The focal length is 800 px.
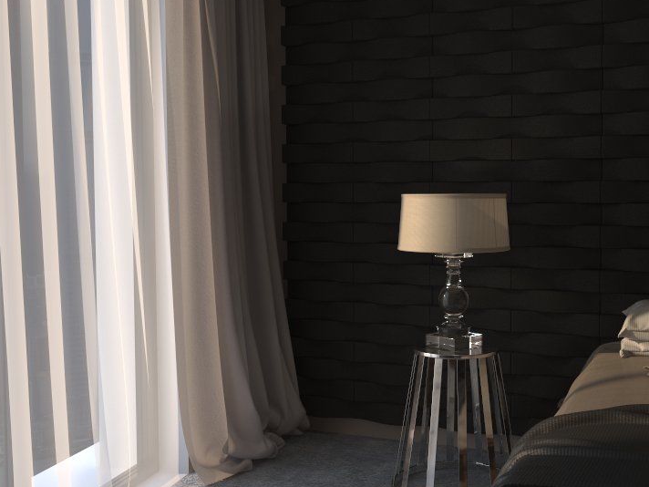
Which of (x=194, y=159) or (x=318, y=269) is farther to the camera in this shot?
(x=318, y=269)

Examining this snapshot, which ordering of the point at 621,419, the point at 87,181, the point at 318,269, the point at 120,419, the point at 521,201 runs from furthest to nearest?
1. the point at 318,269
2. the point at 521,201
3. the point at 120,419
4. the point at 87,181
5. the point at 621,419

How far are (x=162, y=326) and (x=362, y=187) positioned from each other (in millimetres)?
1225

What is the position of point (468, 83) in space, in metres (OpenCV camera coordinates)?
(0.67, -0.75, 3.68)

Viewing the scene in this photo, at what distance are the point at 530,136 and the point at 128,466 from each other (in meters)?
2.18

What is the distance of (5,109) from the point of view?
232cm

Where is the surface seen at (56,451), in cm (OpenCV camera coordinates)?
(-82, 64, 258)

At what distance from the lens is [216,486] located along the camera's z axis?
3472 mm

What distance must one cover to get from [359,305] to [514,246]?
32.8 inches

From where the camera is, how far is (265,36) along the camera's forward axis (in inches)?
164

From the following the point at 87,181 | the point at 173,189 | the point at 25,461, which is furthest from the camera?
the point at 173,189

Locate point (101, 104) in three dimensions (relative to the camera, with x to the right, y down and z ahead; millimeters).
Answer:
(-754, -474, 2813)

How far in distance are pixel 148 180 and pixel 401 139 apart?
1.28 metres

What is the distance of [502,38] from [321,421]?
2140 millimetres

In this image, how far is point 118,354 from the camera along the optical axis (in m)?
2.95

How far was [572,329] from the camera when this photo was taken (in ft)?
11.7

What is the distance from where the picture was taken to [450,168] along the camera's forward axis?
12.4 ft

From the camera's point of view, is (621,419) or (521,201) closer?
(621,419)

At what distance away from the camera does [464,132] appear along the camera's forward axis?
12.2 ft

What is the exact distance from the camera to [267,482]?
11.5 feet

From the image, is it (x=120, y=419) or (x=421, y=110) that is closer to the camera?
(x=120, y=419)

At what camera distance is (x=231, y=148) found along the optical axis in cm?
374

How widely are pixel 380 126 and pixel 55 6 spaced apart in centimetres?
172
